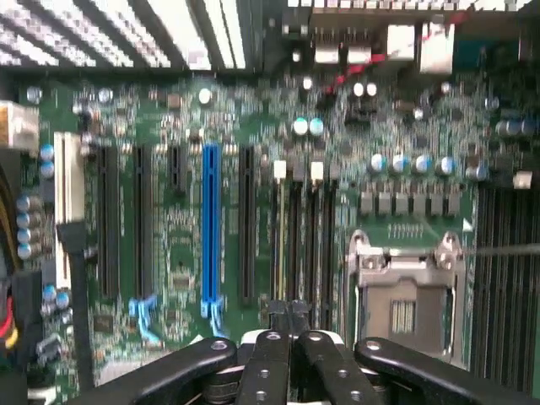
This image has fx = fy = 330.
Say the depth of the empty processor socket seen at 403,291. 19.9 centimetres.
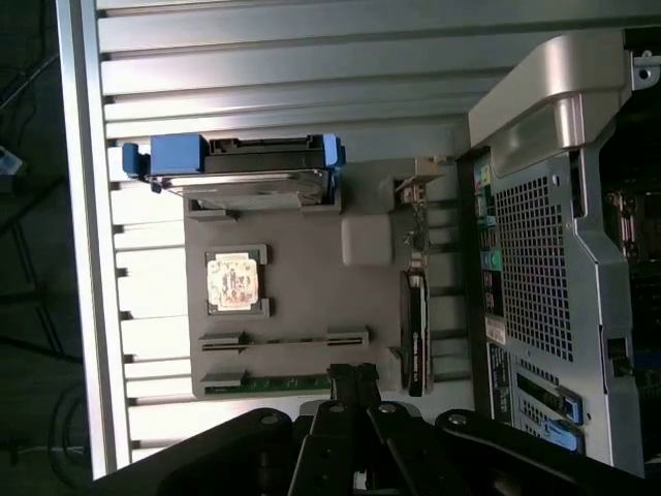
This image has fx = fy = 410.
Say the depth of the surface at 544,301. 26.0 centimetres.
